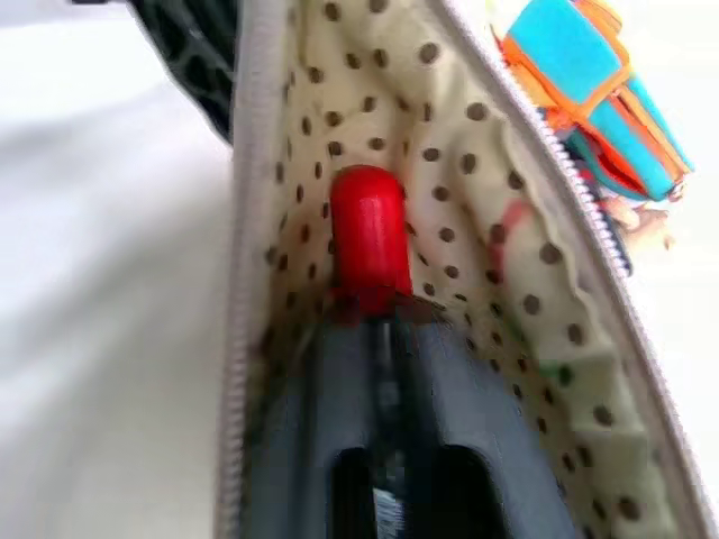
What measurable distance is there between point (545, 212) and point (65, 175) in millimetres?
155

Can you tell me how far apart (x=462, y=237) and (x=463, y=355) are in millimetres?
32

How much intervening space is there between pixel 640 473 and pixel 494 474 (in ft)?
0.09

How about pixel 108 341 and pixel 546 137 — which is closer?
pixel 546 137

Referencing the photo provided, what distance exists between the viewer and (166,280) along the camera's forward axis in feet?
0.52

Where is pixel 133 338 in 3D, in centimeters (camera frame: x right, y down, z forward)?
(-7.1, 2.2, 14.1)

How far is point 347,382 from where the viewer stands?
6.3cm

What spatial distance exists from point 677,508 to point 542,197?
0.05m

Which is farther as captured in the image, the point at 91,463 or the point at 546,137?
the point at 91,463

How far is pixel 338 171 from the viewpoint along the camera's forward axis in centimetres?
9.8

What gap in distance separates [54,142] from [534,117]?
0.16m

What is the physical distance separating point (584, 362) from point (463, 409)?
0.077 ft

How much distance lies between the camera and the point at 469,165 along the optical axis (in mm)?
79

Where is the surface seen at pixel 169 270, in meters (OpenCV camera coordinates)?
(-0.067, 0.000, 0.160)

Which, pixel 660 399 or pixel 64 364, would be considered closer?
pixel 660 399

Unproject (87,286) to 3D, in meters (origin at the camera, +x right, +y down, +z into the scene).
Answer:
(-0.085, 0.005, 0.139)

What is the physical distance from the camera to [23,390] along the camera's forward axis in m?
0.12

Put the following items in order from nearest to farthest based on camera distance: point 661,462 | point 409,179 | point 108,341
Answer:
point 661,462 < point 409,179 < point 108,341

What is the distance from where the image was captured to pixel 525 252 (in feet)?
0.24

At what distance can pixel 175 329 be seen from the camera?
0.15m

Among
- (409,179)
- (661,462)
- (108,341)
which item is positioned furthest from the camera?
(108,341)

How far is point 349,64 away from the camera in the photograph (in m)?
0.08

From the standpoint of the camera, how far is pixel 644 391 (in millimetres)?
64
